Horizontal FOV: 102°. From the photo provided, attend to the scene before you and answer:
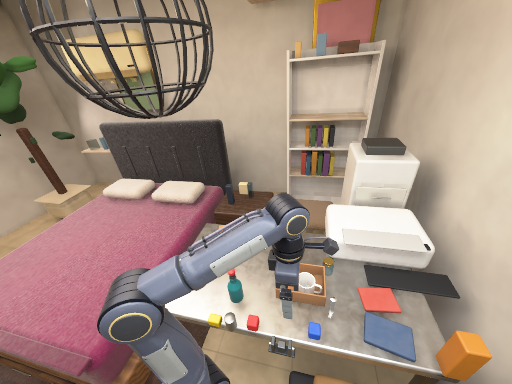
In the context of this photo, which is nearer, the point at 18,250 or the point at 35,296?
the point at 35,296

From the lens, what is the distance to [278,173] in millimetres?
3236

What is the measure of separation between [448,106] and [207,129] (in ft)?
6.71

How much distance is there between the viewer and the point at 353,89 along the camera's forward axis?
229.5cm

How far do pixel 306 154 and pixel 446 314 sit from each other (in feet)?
6.27

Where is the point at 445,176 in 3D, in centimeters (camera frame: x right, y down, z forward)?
(115.8, -9.5, 127.3)

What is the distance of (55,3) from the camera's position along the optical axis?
106.06 inches

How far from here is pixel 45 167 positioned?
2933mm

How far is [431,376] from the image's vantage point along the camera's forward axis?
78.7 centimetres

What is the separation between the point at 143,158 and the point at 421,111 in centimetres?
302.5

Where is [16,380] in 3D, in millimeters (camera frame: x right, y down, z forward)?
(-1722, 1356, 1499)

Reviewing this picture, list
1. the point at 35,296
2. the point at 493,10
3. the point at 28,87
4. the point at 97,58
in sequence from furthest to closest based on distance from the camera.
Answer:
1. the point at 28,87
2. the point at 97,58
3. the point at 35,296
4. the point at 493,10

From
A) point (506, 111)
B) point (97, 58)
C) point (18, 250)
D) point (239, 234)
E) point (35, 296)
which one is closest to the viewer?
point (239, 234)

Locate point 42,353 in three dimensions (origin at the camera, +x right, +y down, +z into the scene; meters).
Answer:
(-1.170, 0.885, 1.142)

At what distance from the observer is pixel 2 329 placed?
4.248 ft

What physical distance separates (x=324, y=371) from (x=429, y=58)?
2340mm

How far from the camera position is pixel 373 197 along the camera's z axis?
4.459 ft

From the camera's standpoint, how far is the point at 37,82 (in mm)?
3260

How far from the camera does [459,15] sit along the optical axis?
1230 mm

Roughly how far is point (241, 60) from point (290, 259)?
2759 millimetres

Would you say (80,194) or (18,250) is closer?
(18,250)

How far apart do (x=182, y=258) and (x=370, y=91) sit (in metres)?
2.47

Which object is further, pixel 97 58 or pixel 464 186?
pixel 97 58
